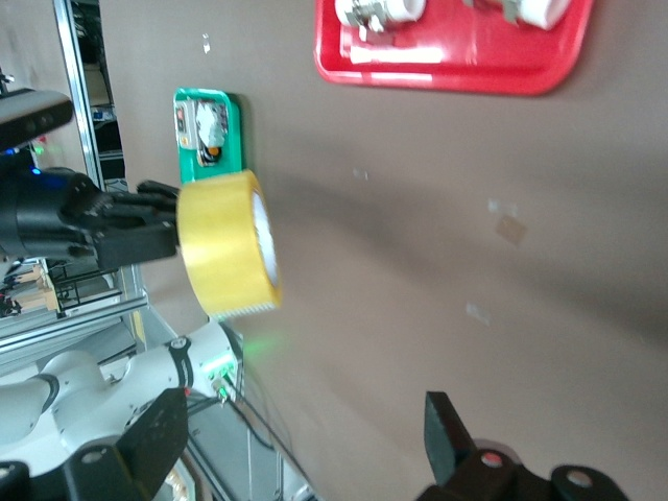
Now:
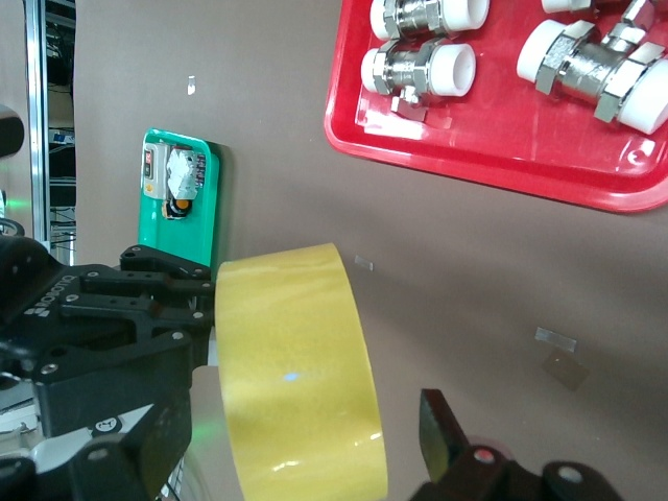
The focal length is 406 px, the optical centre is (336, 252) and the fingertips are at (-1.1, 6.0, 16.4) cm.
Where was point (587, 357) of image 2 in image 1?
[525, 216]
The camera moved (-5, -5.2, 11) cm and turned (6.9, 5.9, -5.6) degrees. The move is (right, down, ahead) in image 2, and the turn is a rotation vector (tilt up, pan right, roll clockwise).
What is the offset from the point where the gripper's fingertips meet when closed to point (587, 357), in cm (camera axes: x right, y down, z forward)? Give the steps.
In image 1: (525, 216)
Lens distortion: small
With the camera's turn undone = (525, 216) rotated by (-6.9, -5.9, 5.6) degrees = (476, 281)
Parallax in x = 476 − 587 = -111 px
Pixels from centre = 476 − 336 = 140 px
Depth = (focal length × move right − pixels from centre × move ahead) ÷ parallax = (406 × (-5) − 140 × 11) ÷ (-111) = (-2030 − 1540) ÷ (-111) = -3570 ÷ (-111) = 32.2 cm
Right of the camera ≈ 20.2 cm
Down from the camera ≈ 8.5 cm
From the fingertips = (right, down, depth) − fingertips = (20.2, 8.5, 32.2) − (-1.1, 6.0, 16.4) = (21.3, 2.5, 15.8) cm
If I closed now, would that point be between the fingertips? no
